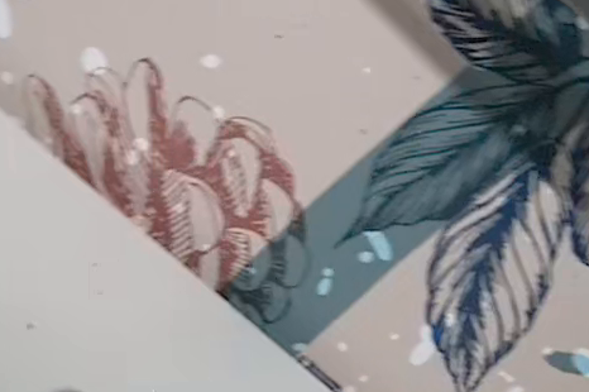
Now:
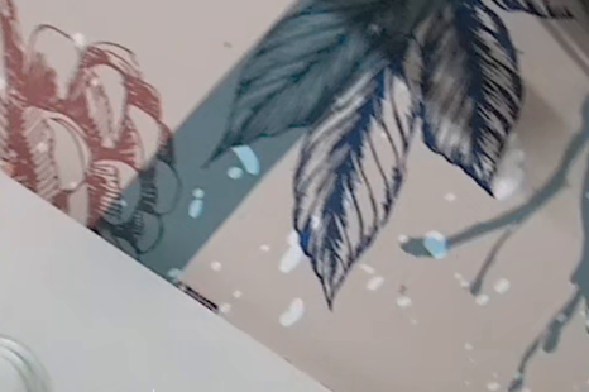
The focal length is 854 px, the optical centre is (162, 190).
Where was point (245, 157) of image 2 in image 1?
[377, 243]
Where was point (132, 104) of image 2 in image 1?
[265, 178]
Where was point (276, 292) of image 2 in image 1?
[405, 384]
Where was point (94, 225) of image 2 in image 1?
[222, 288]
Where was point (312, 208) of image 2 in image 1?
[447, 303]
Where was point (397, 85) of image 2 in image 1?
[543, 189]
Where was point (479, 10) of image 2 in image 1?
out of view
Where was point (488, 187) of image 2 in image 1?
out of view
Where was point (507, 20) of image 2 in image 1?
out of view
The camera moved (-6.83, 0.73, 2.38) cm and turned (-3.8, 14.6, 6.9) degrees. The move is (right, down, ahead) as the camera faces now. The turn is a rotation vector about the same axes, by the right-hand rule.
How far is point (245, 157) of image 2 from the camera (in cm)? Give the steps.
Match in image 1: (377, 243)
Lens distortion: small
Corrected for the turn = (377, 243) rotated by (3.8, -14.6, -6.9) degrees = (157, 173)
Shift in x = 157 - 245 = -88 px
Pixels from centre = 157 - 162 = -5 px
Depth = (focal length * move right - pixels from centre * move ahead) / shift = (854 * (-6.83) - (-5) * 2.38) / (-88) = (-5832.82 - (-11.9)) / (-88) = -5820.92 / (-88) = 66.1 cm
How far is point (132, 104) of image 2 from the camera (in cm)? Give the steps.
Match in image 1: (265, 178)
Lens distortion: small
Corrected for the turn = (265, 178) rotated by (3.8, -14.6, -6.9) degrees = (41, 122)
Shift in x = 41 - 132 = -91 px
Pixels from centre = 41 - 162 = -121 px
Depth = (focal length * move right - pixels from centre * move ahead) / shift = (854 * (-6.83) - (-121) * 2.38) / (-91) = (-5832.82 - (-287.98)) / (-91) = -5544.84 / (-91) = 60.9 cm
